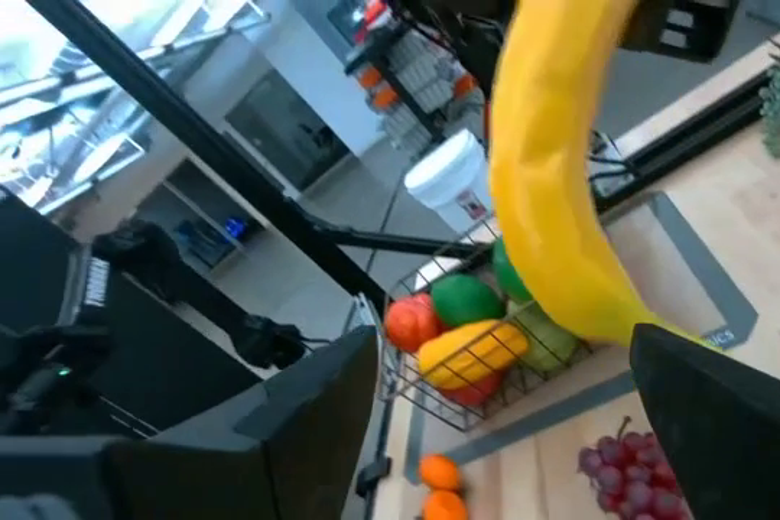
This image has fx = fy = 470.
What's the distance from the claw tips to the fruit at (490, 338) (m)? 0.354 m
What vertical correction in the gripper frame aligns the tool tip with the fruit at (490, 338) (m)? down by 0.174 m
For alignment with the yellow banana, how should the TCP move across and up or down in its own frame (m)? right by 0.022 m / up by 0.072 m
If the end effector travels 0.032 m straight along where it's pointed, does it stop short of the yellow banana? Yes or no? yes
